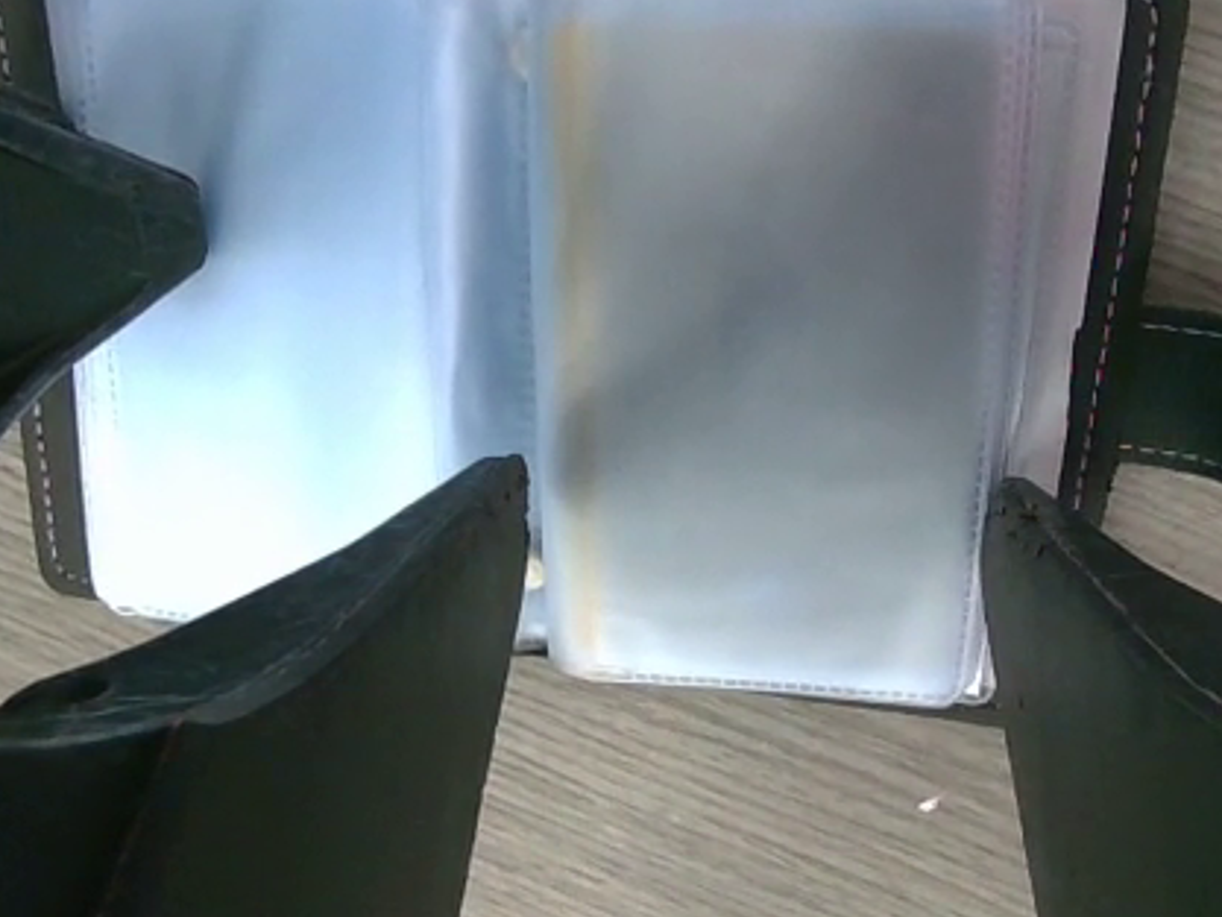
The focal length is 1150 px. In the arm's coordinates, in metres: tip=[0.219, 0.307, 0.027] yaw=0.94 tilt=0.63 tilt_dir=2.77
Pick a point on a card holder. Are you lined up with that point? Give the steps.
Card holder: pixel (748, 238)
Going straight down, the gripper lands at: (747, 500)
Gap right in the picture ≈ 0.000 m
Gap up in the picture ≈ 0.035 m
Picture right, in the arm's axes = (cos(yaw), sin(yaw)) = (cos(0.94), sin(0.94)) = (0.590, 0.808)
Picture up, in the arm's axes = (-sin(yaw), cos(yaw)) = (-0.808, 0.590)
Move = gap right × picture right + gap up × picture up = 0.000 × (0.590, 0.808) + 0.035 × (-0.808, 0.590) = (-0.028, 0.021) m
Goal = tip + move = (0.219, 0.307) + (-0.028, 0.021) = (0.191, 0.328) m
Length of the move = √((-0.028)² + 0.021²) = 0.035 m
Lined up (within 0.02 m)? 0.035 ≥ 0.02, so no
